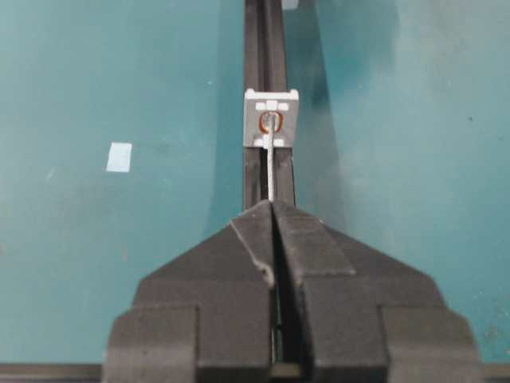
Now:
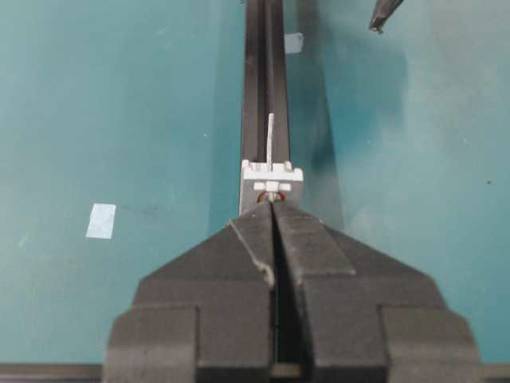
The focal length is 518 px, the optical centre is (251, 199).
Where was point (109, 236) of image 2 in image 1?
[127, 170]
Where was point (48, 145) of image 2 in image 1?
[66, 92]
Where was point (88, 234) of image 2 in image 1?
[108, 169]
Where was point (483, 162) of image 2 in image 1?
[466, 99]
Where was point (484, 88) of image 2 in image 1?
[468, 33]
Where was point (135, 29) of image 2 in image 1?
out of view
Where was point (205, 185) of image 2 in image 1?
[211, 124]
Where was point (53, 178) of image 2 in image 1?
[73, 121]
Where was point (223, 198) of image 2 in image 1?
[228, 135]
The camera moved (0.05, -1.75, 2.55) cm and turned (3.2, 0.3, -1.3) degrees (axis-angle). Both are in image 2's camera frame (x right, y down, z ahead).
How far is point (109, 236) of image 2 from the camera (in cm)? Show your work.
Same point in image 1: (127, 170)
Lens distortion: small
Without the rotation = (127, 170) rotated by (-3.2, -0.3, 1.3) degrees = (125, 196)
Disparity in y = 196 - 236 = -40 px
Pixels from centre = 196 - 199 = -3 px
Depth = (focal length × move down - pixels from centre × move ahead) / disparity = (518 × (-1.75) - (-3) × 2.55) / (-40) = (-906.5 - (-7.65)) / (-40) = -898.85 / (-40) = 22.5 cm
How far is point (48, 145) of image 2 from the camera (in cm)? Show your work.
Same point in image 1: (66, 92)
Lens distortion: small
Without the rotation = (66, 92) rotated by (-3.2, -0.3, 1.3) degrees = (67, 118)
Disparity in y = 118 - 145 = -27 px
Pixels from centre = 118 - 199 = -81 px
Depth = (focal length × move down - pixels from centre × move ahead) / disparity = (518 × (-1.75) - (-81) × 2.55) / (-27) = (-906.5 - (-206.55)) / (-27) = -699.95 / (-27) = 25.9 cm
